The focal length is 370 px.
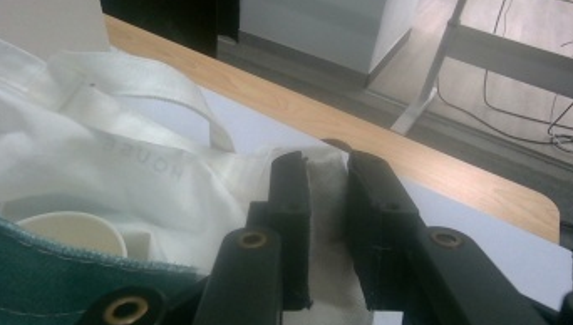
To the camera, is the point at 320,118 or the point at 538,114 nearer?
the point at 320,118

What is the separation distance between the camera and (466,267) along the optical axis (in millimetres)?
60

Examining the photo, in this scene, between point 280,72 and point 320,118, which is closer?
point 320,118

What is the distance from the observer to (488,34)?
1.426 m

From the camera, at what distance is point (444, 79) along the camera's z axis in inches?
74.68

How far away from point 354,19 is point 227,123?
137.7cm

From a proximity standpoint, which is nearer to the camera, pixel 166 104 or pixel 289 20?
pixel 166 104

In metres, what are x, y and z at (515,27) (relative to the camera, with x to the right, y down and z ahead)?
(1.561, -0.921, 2.432)

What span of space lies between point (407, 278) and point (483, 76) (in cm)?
224.2

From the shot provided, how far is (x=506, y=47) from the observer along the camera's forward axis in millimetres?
1423

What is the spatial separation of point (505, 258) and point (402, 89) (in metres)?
1.571

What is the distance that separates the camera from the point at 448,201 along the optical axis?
1.178 ft

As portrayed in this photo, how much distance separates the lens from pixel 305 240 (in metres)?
0.075

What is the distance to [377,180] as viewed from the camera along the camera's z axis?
3.41 inches

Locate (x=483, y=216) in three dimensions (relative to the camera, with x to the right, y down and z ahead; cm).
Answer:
(19.1, 5.3, 34.8)

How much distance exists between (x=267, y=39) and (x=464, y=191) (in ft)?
5.468

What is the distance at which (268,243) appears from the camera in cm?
6.7
